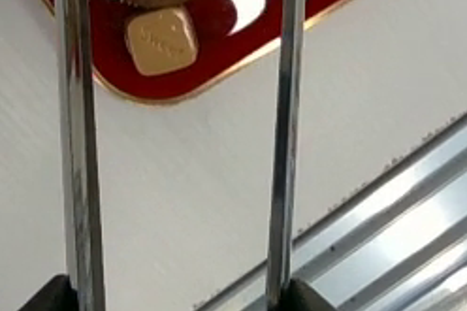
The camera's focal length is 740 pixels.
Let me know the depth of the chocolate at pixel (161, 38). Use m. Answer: Seen from the camera, the chocolate at pixel (161, 38) lies at a depth of 0.280 m.
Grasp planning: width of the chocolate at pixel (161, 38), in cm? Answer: The width of the chocolate at pixel (161, 38) is 2.6 cm.
